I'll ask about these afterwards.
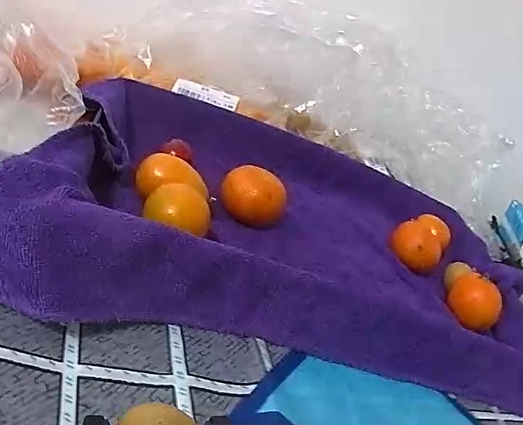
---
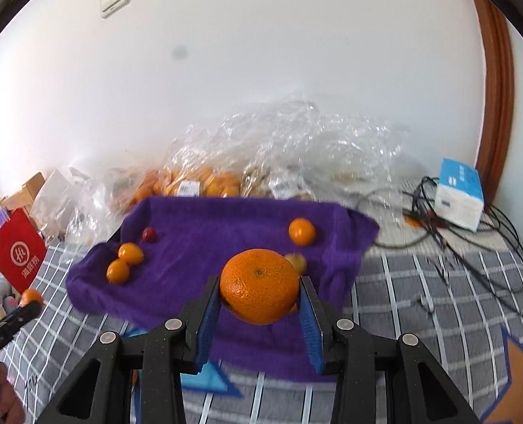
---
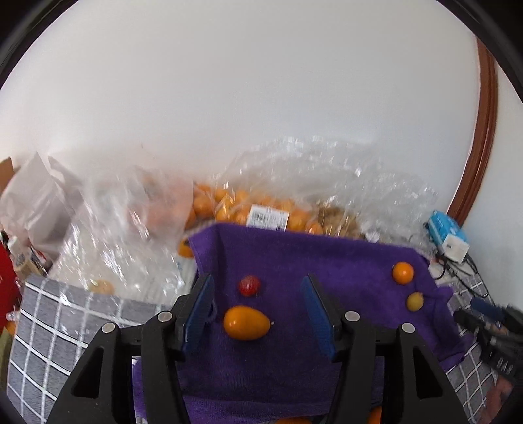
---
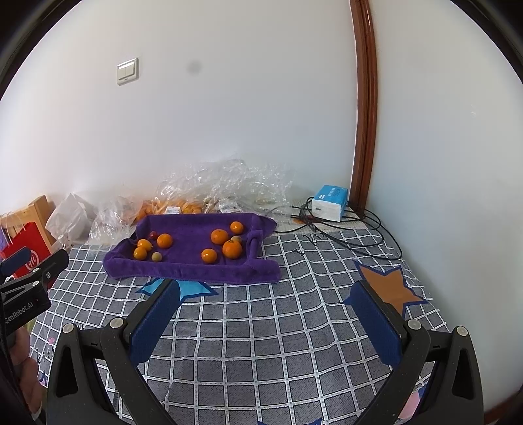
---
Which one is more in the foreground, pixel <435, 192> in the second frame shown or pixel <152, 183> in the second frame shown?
Pixel <435, 192> in the second frame shown.
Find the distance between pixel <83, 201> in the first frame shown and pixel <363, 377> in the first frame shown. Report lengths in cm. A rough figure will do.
Roughly 16 centimetres.
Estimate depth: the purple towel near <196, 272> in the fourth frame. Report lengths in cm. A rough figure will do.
Roughly 37 centimetres.
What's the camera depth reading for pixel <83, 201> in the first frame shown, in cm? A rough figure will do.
Roughly 18 centimetres.
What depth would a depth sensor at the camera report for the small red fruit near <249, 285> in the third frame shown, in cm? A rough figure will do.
Roughly 20 centimetres.
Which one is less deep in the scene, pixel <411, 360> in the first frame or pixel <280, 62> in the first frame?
Pixel <411, 360> in the first frame.
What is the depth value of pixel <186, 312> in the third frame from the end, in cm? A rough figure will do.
Roughly 8 centimetres.
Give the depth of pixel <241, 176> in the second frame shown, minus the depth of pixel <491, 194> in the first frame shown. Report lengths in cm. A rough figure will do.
-27 centimetres.
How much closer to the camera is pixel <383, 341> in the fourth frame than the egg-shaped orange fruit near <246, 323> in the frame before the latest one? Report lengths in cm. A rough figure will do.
9 centimetres.
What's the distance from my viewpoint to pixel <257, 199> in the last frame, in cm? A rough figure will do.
Roughly 62 centimetres.
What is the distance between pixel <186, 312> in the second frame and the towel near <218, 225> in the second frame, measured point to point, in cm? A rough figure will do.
Roughly 25 centimetres.
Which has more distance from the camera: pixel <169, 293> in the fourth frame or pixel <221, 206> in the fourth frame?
Pixel <221, 206> in the fourth frame.
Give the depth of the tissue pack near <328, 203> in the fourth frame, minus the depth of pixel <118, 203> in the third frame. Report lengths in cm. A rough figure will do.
34 centimetres.
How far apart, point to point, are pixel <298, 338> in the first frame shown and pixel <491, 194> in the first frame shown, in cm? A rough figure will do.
Roughly 57 centimetres.
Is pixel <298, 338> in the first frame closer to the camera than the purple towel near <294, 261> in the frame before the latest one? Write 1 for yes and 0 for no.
1
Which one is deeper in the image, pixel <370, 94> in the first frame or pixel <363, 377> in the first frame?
Pixel <370, 94> in the first frame.
